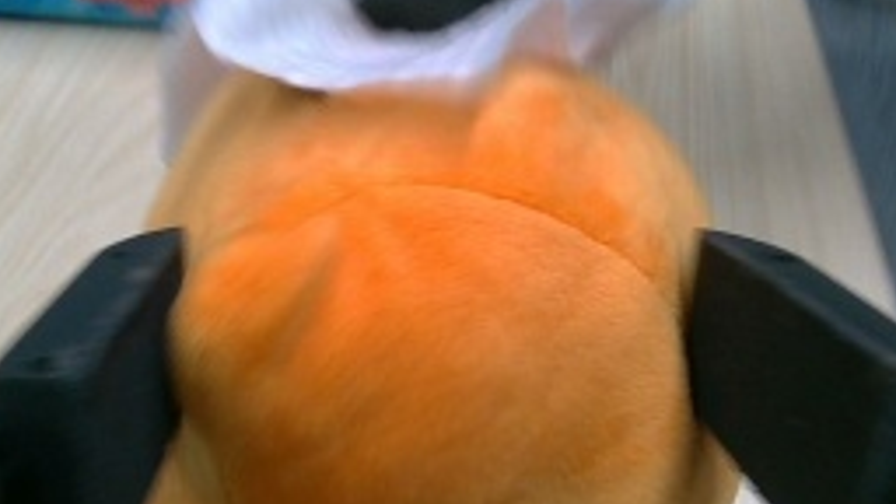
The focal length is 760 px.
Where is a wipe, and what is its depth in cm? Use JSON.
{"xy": [271, 22], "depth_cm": 11.8}
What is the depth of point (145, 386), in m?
0.078
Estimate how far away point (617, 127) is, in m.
0.097
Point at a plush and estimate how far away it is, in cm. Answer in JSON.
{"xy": [446, 481], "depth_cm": 7.5}
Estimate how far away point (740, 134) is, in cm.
26.1
